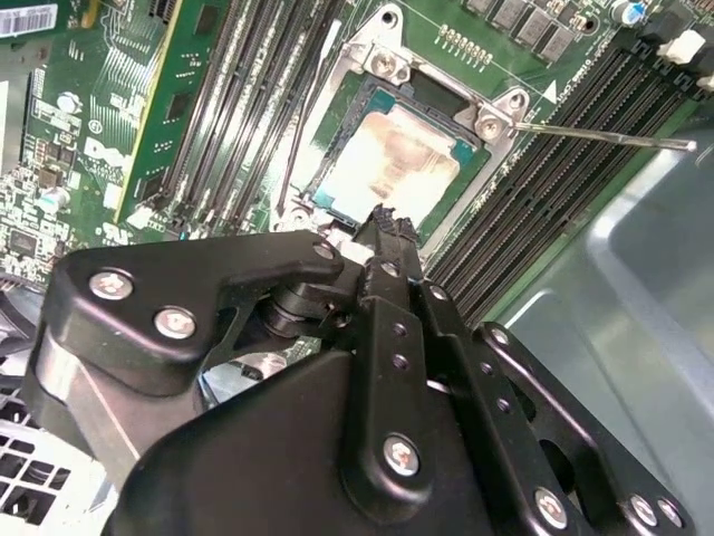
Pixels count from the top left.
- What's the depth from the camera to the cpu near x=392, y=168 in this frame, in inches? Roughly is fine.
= 7
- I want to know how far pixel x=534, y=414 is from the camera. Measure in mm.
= 103
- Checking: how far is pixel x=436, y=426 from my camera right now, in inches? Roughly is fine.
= 3
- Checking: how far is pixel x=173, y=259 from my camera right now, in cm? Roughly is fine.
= 8
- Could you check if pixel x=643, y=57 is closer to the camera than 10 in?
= Yes
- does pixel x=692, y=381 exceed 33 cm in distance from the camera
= No
